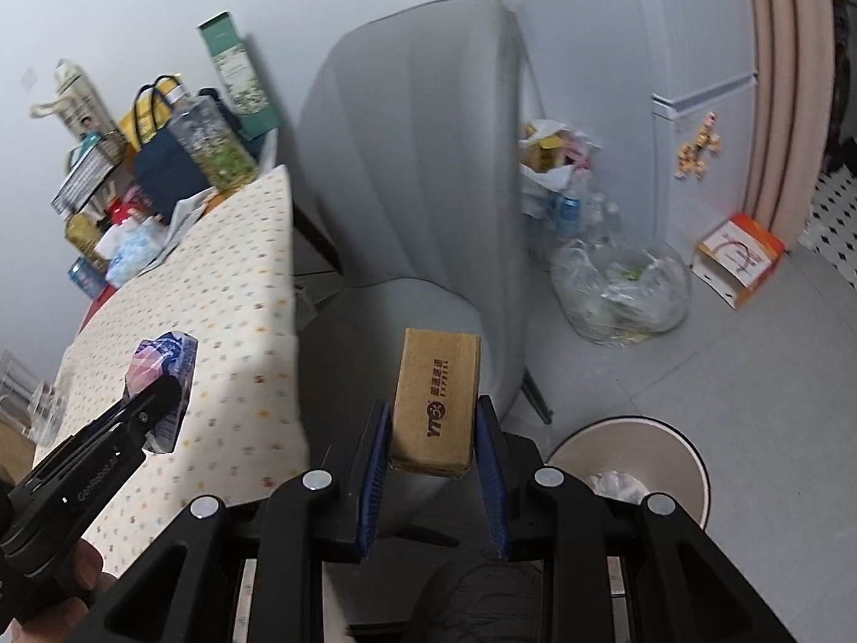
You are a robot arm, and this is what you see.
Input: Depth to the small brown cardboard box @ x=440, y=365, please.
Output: 12.3 cm.
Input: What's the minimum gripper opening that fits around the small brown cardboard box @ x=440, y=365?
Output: 2.5 cm.
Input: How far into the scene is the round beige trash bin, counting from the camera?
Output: 47.5 cm.
